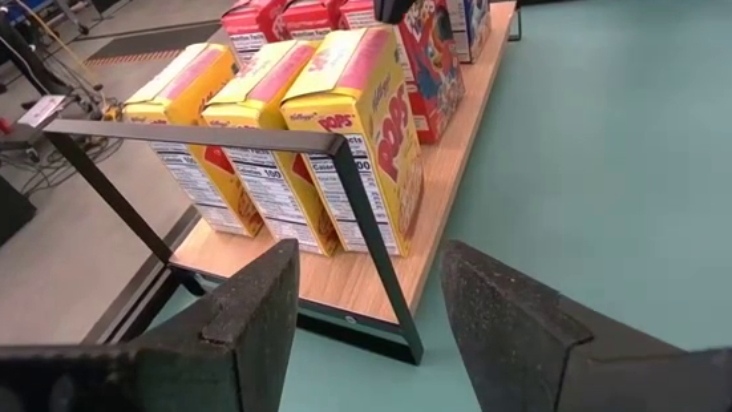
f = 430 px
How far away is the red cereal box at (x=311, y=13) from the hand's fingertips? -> about 236 millimetres
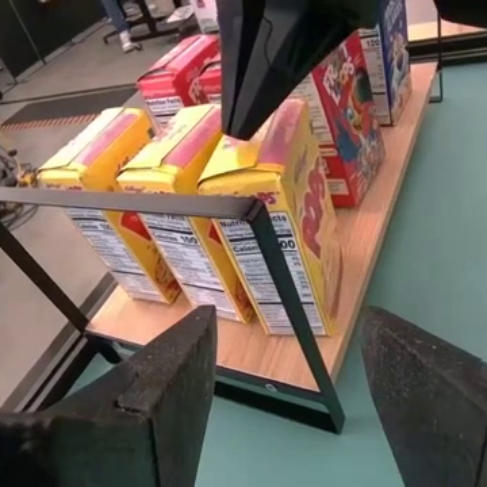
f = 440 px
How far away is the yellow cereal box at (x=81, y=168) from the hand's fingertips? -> about 190 millimetres
